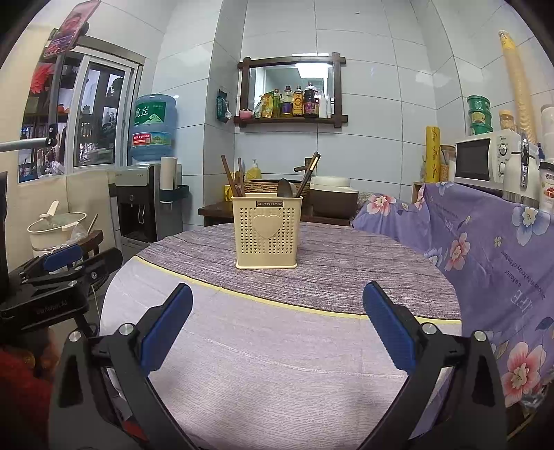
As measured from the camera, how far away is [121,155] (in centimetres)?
101.4

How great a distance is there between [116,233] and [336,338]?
4.309 ft

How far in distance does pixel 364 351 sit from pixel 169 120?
4.243 feet

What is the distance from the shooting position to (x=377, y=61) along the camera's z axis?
1058mm

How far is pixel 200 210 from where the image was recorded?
43.71 inches

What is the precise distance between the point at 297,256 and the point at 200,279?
9.48 inches

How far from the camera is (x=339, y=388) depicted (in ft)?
0.540

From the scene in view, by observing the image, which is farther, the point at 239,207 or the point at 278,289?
the point at 239,207

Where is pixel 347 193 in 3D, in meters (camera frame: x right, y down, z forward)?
(0.306, -0.131, 0.894)

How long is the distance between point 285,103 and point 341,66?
0.518 meters

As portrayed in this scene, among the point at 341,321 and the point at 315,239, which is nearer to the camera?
the point at 341,321

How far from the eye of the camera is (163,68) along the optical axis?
1026mm

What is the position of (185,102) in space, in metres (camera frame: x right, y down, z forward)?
(-0.554, -0.733, 1.049)

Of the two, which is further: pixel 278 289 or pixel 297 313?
pixel 278 289

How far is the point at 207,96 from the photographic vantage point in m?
1.018

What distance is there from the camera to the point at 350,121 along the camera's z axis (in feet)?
4.062

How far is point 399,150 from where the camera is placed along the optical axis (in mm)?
1200
